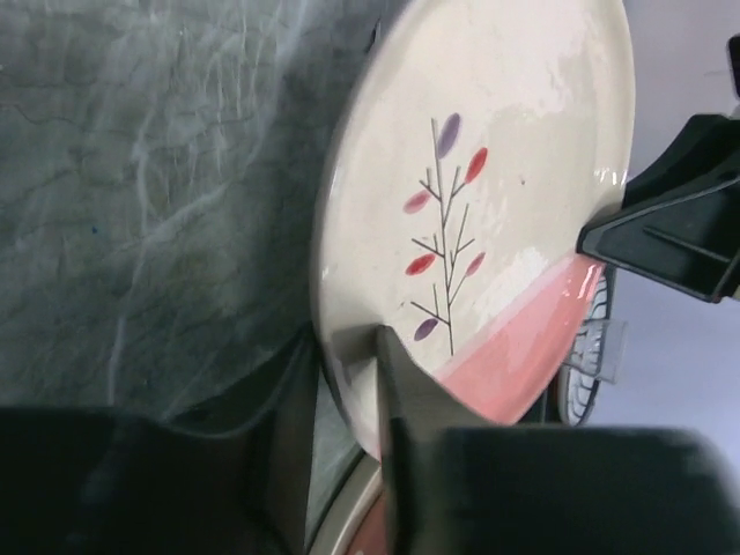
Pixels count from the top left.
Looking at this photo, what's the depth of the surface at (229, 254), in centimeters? 14.6 centimeters
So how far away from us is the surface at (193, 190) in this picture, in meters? 0.132 meters
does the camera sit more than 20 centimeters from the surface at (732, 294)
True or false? true
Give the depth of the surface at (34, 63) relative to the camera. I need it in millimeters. 97 millimeters
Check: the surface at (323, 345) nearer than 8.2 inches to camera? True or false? true
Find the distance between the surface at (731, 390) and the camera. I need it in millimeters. 691 millimeters
